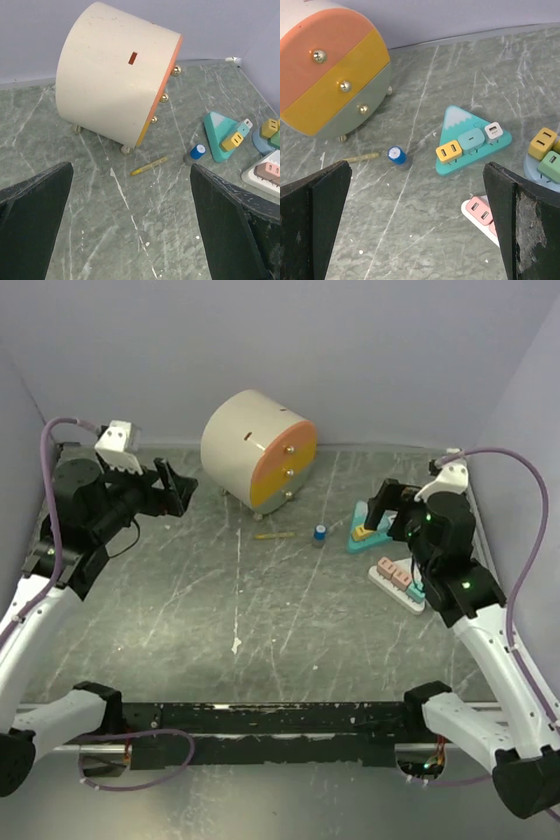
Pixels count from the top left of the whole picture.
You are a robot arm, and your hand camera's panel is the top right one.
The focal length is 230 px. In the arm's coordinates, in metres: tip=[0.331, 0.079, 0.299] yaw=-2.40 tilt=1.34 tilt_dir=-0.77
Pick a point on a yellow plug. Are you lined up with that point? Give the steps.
Yellow plug: at (449, 150)
Spot straight below the gripper: (460, 217)
Gap right in the picture ≈ -0.006 m
Gap up in the picture ≈ 0.097 m
Picture right, in the arm's axes = (cos(yaw), sin(yaw)) = (cos(-2.40), sin(-2.40)) = (-0.737, -0.675)
Picture up, in the arm's axes = (-sin(yaw), cos(yaw)) = (0.675, -0.737)
Move = gap right × picture right + gap up × picture up = -0.006 × (-0.737, -0.675) + 0.097 × (0.675, -0.737) = (0.070, -0.067) m
Target = tip + move = (0.331, 0.079) + (0.070, -0.067) = (0.401, 0.012) m
Length of the move = √(0.070² + (-0.067)²) = 0.097 m
Lined up (within 0.02 m)? 0.097 ≥ 0.02, so no
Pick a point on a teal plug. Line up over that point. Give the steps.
Teal plug: at (471, 140)
Spot straight below the gripper: (460, 217)
Gap right in the picture ≈ 0.032 m
Gap up in the picture ≈ 0.113 m
Picture right, in the arm's axes = (cos(yaw), sin(yaw)) = (cos(-2.40), sin(-2.40)) = (-0.737, -0.675)
Picture up, in the arm's axes = (-sin(yaw), cos(yaw)) = (0.675, -0.737)
Move = gap right × picture right + gap up × picture up = 0.032 × (-0.737, -0.675) + 0.113 × (0.675, -0.737) = (0.053, -0.105) m
Target = tip + move = (0.331, 0.079) + (0.053, -0.105) = (0.384, -0.026) m
Length of the move = √(0.053² + (-0.105)²) = 0.118 m
Lined up before moving (within 0.02 m)? 0.118 ≥ 0.02, so no
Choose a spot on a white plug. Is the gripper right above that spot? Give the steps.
White plug: at (493, 130)
Spot straight below the gripper: (460, 217)
Gap right in the picture ≈ 0.071 m
Gap up in the picture ≈ 0.132 m
Picture right, in the arm's axes = (cos(yaw), sin(yaw)) = (cos(-2.40), sin(-2.40)) = (-0.737, -0.675)
Picture up, in the arm's axes = (-sin(yaw), cos(yaw)) = (0.675, -0.737)
Move = gap right × picture right + gap up × picture up = 0.071 × (-0.737, -0.675) + 0.132 × (0.675, -0.737) = (0.037, -0.145) m
Target = tip + move = (0.331, 0.079) + (0.037, -0.145) = (0.368, -0.066) m
Length of the move = √(0.037² + (-0.145)²) = 0.150 m
Lined up (within 0.02 m)? 0.150 ≥ 0.02, so no
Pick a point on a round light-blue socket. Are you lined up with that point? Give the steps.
Round light-blue socket: at (537, 173)
Spot straight below the gripper: (460, 217)
Gap right in the picture ≈ 0.134 m
Gap up in the picture ≈ 0.065 m
Picture right, in the arm's axes = (cos(yaw), sin(yaw)) = (cos(-2.40), sin(-2.40)) = (-0.737, -0.675)
Picture up, in the arm's axes = (-sin(yaw), cos(yaw)) = (0.675, -0.737)
Move = gap right × picture right + gap up × picture up = 0.134 × (-0.737, -0.675) + 0.065 × (0.675, -0.737) = (-0.055, -0.138) m
Target = tip + move = (0.331, 0.079) + (-0.055, -0.138) = (0.276, -0.059) m
Length of the move = √((-0.055)² + (-0.138)²) = 0.149 m
Lined up (within 0.02 m)? 0.149 ≥ 0.02, so no
